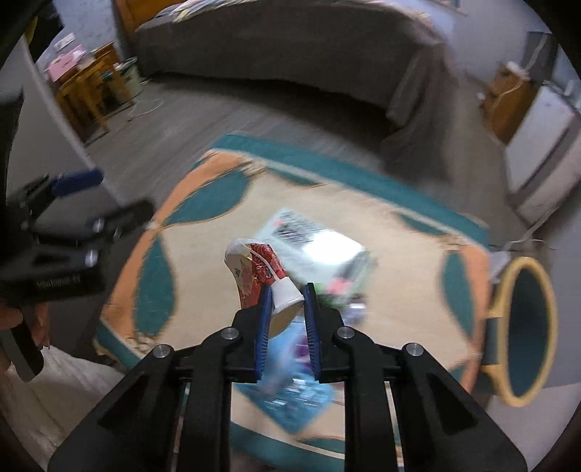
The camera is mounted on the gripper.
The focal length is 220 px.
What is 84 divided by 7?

12

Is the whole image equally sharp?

No, the rug and background are blurry

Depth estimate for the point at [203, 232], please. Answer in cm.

28.8cm.

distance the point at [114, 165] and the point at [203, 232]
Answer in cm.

82.4cm.

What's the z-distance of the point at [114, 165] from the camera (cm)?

71.3cm.

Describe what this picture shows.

A black gripper holds a small red and white item above a beige, teal and orange rug with several blurry objects on it, in a room with a dark-covered piece of furniture and a round mirror-like object.

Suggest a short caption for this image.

Gripper holding an item above a colorful rug

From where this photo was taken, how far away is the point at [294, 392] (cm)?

19.2cm.

